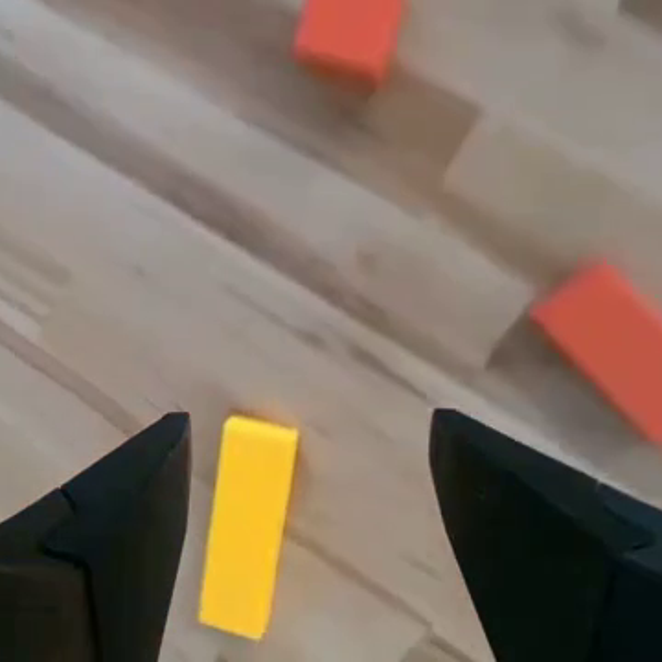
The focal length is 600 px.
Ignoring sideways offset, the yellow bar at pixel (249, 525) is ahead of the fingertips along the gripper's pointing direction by 10.5 centimetres.
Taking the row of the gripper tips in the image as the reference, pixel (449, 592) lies below it.
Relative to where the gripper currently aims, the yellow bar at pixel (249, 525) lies 1.5 centimetres left and 10.3 centimetres down.
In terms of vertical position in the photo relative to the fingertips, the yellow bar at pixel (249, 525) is further down.
